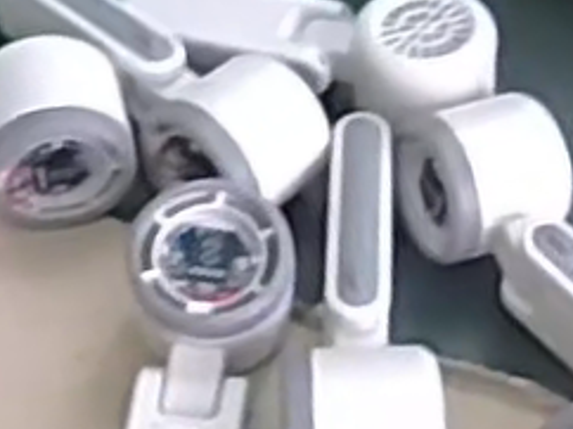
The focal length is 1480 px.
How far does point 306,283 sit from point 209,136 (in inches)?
2.60

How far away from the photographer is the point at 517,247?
55.6 centimetres

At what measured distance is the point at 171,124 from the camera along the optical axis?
0.568 m

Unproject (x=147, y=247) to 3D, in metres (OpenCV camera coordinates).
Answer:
(-0.049, 0.012, 0.526)

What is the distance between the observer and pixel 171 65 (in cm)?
59.5

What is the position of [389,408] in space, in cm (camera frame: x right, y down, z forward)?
(3.4, 6.5, 49.2)

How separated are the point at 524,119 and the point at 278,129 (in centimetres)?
9.7

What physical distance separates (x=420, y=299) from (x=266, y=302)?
0.088 meters

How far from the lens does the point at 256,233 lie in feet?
1.722

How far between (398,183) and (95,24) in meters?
0.139

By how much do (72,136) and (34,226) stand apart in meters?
0.046

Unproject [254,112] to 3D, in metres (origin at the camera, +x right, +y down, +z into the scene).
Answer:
(-0.012, -0.040, 0.583)

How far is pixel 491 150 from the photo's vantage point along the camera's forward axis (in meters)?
0.575

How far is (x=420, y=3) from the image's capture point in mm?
603

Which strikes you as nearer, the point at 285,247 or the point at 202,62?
the point at 285,247

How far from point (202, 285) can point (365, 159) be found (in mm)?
91

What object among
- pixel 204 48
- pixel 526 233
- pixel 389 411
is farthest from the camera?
pixel 204 48

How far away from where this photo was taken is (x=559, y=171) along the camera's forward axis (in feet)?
1.858

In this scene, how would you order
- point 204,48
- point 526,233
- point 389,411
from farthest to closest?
point 204,48
point 526,233
point 389,411

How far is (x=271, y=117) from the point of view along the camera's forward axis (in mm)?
582

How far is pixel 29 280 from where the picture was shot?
576 millimetres

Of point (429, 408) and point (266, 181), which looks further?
point (266, 181)

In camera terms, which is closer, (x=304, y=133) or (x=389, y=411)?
(x=389, y=411)
